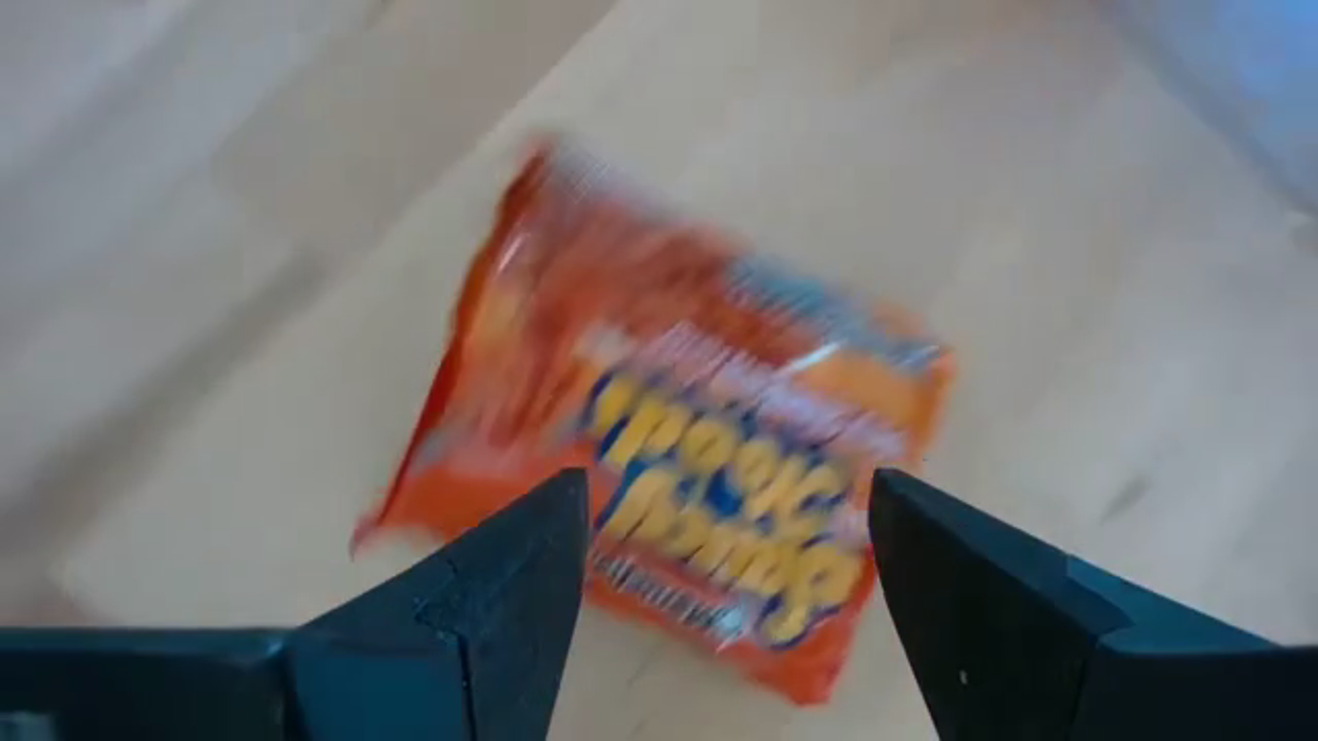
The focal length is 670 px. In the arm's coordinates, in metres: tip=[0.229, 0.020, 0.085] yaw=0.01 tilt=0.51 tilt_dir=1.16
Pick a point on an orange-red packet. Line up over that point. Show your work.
Orange-red packet: pixel (670, 495)
Where the gripper would land: (645, 478)
Error right in the picture ~ 0.007 m
Error up in the picture ~ -0.004 m
Picture right, in the arm's axes = (cos(yaw), sin(yaw)) = (cos(0.01), sin(0.01)) = (1.000, 0.010)
Picture up, in the arm's axes = (-sin(yaw), cos(yaw)) = (-0.010, 1.000)
Move = error right * picture right + error up * picture up = 0.007 * (1.000, 0.010) + (-0.004) * (-0.010, 1.000) = (0.007, -0.004) m
New position = tip + move = (0.229, 0.020) + (0.007, -0.004) = (0.236, 0.016) m
Distance to move = sqrt(0.007**2 + (-0.004)**2) = 0.008 m
Lined up already (within 0.02 m)? 0.008 < 0.02, so yes
